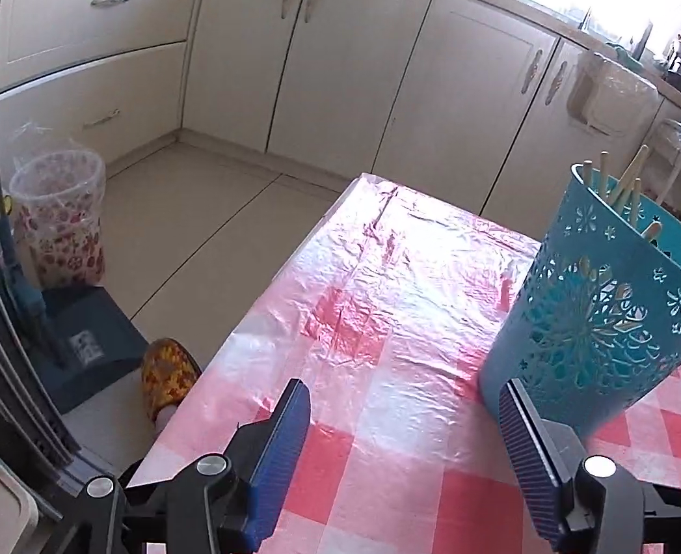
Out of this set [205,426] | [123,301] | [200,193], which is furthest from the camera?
[200,193]

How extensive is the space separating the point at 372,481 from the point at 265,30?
4.125ft

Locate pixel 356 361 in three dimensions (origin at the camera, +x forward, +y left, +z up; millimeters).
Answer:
(254, -10, -54)

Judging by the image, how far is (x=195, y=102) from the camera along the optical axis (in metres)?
1.266

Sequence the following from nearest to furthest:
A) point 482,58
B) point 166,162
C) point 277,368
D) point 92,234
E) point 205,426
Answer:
point 205,426 → point 277,368 → point 92,234 → point 482,58 → point 166,162

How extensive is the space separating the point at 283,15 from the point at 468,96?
61.3 centimetres

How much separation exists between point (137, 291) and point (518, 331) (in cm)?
82.9

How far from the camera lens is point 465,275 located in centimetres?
36.0

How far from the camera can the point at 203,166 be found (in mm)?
1293

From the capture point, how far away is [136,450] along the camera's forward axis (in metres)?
0.555

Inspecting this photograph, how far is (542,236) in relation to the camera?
117.2cm

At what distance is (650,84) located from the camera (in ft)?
2.275

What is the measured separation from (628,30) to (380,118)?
3.806 feet

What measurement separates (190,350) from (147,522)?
2.413 ft

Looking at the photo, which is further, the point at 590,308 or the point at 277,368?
the point at 277,368

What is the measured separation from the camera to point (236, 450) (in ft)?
0.287

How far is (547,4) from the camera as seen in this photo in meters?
1.173

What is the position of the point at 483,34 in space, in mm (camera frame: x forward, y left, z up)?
(901, -366, 670)

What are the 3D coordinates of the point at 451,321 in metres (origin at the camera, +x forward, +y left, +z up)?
(0.307, -0.087, -0.036)

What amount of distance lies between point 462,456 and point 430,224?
26.1cm

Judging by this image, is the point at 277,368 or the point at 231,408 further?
the point at 277,368

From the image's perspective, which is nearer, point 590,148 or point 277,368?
point 277,368

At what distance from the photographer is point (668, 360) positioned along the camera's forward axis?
0.490 feet
